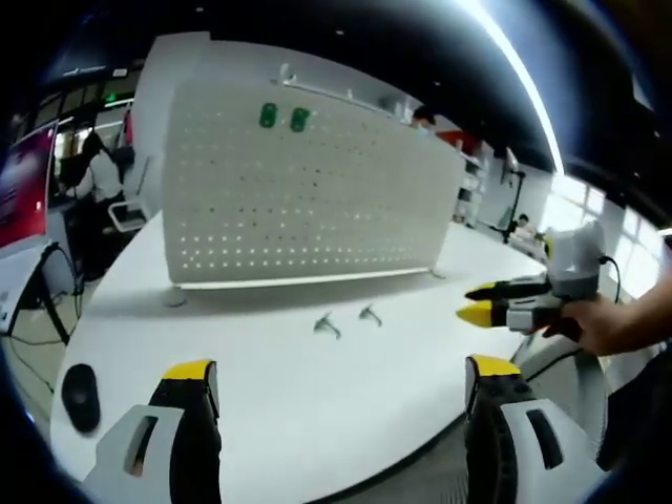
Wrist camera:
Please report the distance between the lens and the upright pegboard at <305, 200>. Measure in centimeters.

About 39.3 centimeters

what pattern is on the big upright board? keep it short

Rows of small holes

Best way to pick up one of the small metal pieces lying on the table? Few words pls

Pinch it gently with the fingertips

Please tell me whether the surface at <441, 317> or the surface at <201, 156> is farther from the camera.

The surface at <441, 317>

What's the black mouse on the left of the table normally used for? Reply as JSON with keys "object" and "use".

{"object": "computer mouse", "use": "moving the pointer and clicking on a computer"}

